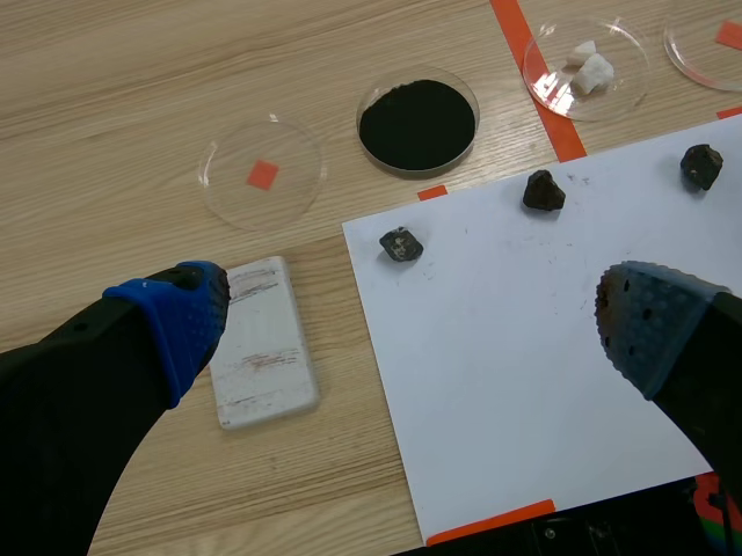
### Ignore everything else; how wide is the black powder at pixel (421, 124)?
3.3 in

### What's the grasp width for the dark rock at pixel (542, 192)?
0.9 in

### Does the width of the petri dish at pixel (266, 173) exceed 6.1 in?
no

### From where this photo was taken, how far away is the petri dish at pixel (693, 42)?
13.1 in

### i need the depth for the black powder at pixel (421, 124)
13.0 in

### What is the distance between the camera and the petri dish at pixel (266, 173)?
13.2 in

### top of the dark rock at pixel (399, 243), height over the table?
0.9 in

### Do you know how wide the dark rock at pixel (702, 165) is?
0.9 in

